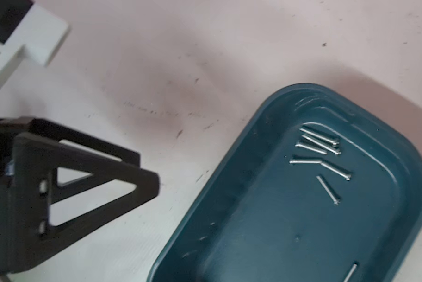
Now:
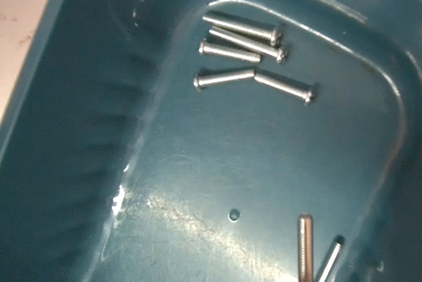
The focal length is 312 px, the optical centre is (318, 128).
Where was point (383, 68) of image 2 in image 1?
[389, 169]
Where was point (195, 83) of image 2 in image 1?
[290, 161]
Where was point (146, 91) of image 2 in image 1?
[265, 160]
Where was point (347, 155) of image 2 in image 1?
[366, 213]
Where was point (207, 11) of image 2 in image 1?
[302, 126]
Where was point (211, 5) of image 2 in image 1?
[304, 124]
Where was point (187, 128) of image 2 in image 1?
[281, 184]
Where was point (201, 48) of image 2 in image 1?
[296, 144]
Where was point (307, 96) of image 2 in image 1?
[347, 177]
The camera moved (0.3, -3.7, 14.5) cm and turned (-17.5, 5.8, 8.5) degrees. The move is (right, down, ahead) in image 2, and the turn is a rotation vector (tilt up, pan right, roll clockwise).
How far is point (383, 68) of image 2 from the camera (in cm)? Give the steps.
Same point in image 1: (389, 169)
Lens distortion: small
With the camera's turn undone = (389, 169) rotated by (17.5, -5.8, -8.5) degrees = (355, 65)
Disparity in x = 355 - 383 = -28 px
Pixels from centre = 355 - 318 = 37 px
Depth = (focal length · move right - pixels from centre · move ahead) / disparity = (312 · 0.3 - 37 · 14.5) / (-28) = (93.6 - 536.5) / (-28) = -442.9 / (-28) = 15.8 cm
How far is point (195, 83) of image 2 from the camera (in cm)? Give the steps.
Same point in image 1: (290, 161)
Lens distortion: small
With the camera's turn undone = (290, 161) rotated by (17.5, -5.8, -8.5) degrees = (255, 71)
Disparity in x = 255 - 195 = 60 px
Pixels from centre = 255 - 318 = -63 px
Depth = (focal length · move right - pixels from centre · move ahead) / disparity = (312 · 0.3 - (-63) · 14.5) / 60 = (93.6 - (-913.5)) / 60 = 1007.1 / 60 = 16.8 cm
